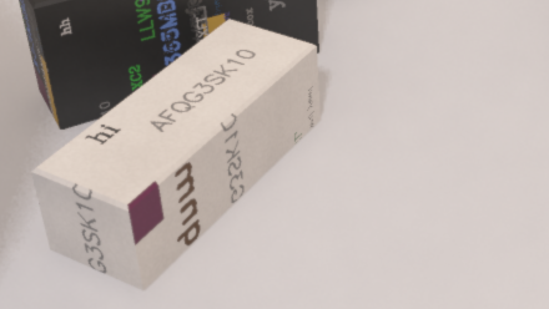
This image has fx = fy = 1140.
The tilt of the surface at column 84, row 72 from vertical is 0 degrees.
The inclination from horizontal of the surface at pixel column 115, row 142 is 0 degrees.
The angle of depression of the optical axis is 37 degrees.
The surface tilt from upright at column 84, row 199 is 1 degree.
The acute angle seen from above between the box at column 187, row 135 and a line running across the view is 56 degrees.
